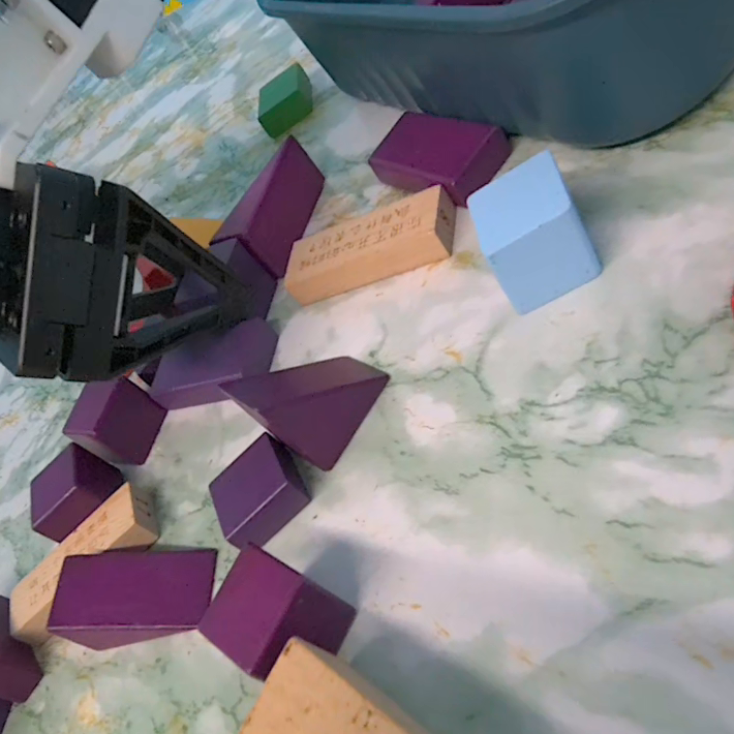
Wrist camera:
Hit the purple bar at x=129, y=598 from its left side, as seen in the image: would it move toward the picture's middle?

yes

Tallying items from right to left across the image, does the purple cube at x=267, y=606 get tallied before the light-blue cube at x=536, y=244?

no

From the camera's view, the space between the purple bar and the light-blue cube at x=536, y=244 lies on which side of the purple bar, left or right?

right

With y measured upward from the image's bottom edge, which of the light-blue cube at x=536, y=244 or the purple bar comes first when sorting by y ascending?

the purple bar

